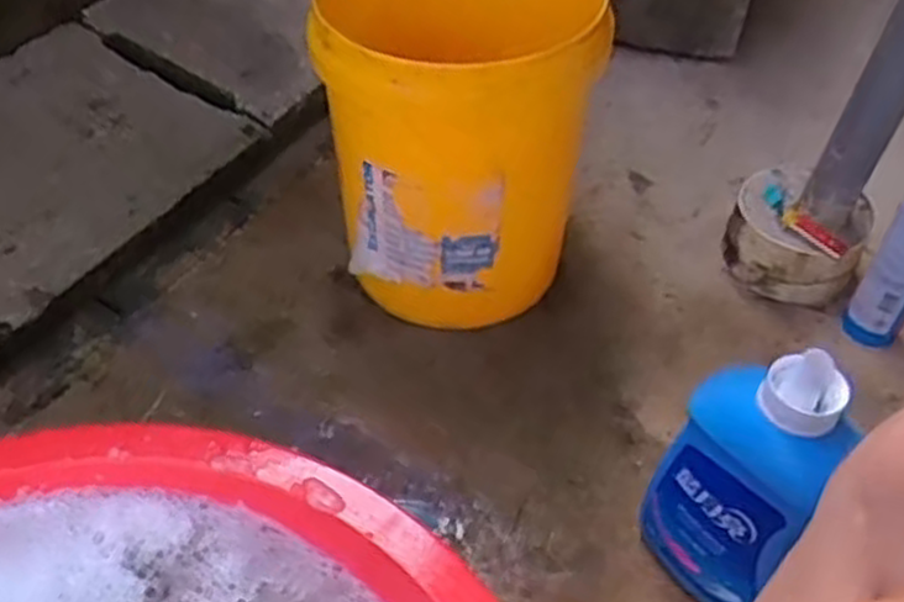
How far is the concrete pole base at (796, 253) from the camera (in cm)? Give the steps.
Opposite edges: (729, 216), (861, 261)
Real size ~ 17.7 cm
Size in the image = sqrt((861 - 729)**2 + (261 - 216)**2) = 139 px
Focal length ~ 920 px
Distance from the camera = focal length * real size / size in the image = 920 * 17.7 / 139 = 117.2 cm
